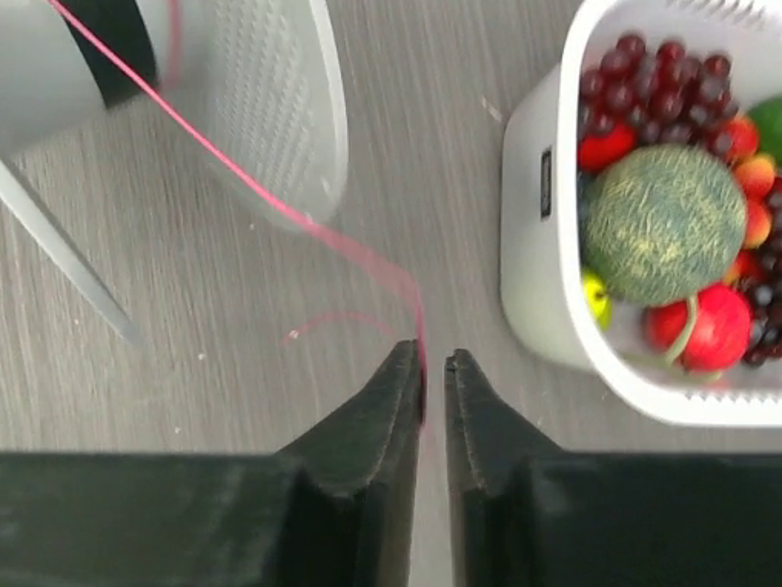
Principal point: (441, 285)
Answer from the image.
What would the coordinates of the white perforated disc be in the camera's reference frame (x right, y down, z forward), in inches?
(-1.8, -1.9, 6.1)

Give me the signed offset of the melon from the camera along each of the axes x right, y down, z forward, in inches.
(5.8, -1.5, 15.8)

